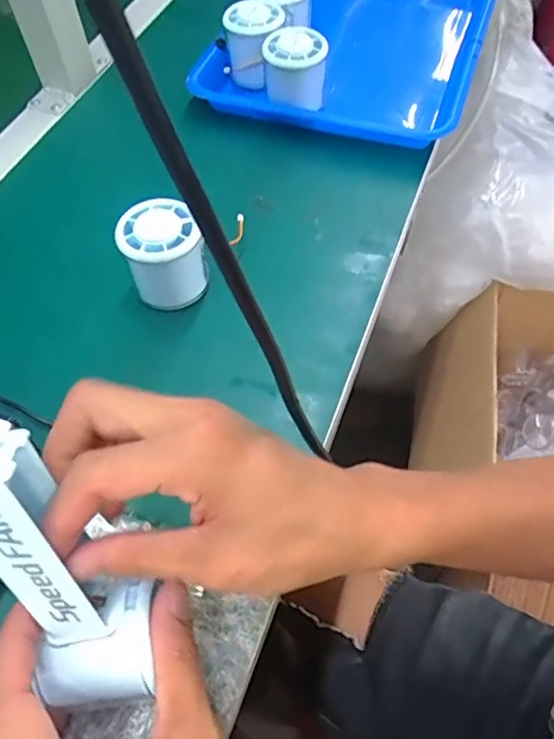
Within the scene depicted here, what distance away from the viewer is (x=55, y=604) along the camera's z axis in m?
0.237

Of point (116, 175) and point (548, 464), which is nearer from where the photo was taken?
point (548, 464)

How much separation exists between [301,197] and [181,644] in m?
0.363

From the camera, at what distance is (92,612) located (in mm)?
243

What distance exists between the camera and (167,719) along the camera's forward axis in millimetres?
233

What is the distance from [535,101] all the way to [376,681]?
0.692 m

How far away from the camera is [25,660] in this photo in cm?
23.5

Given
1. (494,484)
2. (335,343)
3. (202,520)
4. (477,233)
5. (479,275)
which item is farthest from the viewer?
(479,275)

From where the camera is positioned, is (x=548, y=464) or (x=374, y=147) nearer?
(x=548, y=464)

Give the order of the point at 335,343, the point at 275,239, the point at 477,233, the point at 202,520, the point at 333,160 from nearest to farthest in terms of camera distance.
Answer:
the point at 202,520 → the point at 335,343 → the point at 275,239 → the point at 333,160 → the point at 477,233

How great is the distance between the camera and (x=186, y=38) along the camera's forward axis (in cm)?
59.7

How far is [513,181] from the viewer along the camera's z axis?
2.252 ft

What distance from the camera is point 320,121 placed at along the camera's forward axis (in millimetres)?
522

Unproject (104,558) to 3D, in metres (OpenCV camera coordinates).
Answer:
(-0.070, 0.076, 0.232)

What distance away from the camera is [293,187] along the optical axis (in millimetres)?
491

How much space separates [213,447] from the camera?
216 millimetres

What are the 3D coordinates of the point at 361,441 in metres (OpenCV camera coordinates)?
(0.140, 0.119, 0.950)

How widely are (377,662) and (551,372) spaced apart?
59.9 centimetres

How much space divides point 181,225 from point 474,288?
20.99 inches

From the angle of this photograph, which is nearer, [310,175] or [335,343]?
[335,343]

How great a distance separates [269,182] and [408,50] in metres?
0.483

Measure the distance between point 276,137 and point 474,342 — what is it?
1.578ft

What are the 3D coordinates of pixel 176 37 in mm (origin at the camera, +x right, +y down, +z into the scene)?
(-106, -352, 612)
